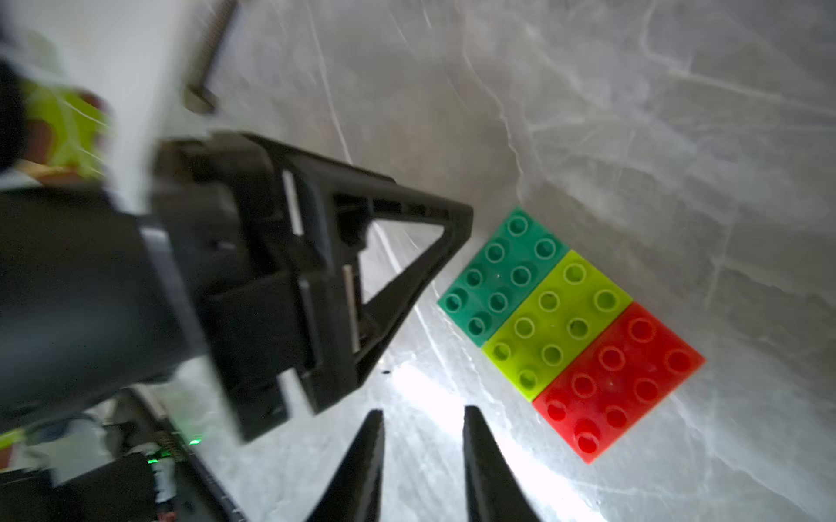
Query: How far ahead, along the approach direction, is the lime brick seen at (x=573, y=305) from the gripper fingers? A rough figure will do. Write numbers in words.
Result: five centimetres
Query: How far does the lime brick seen at (x=573, y=305) sit to either side of the jaws? A rough figure will do. Write numbers in words.
Result: right by seven centimetres
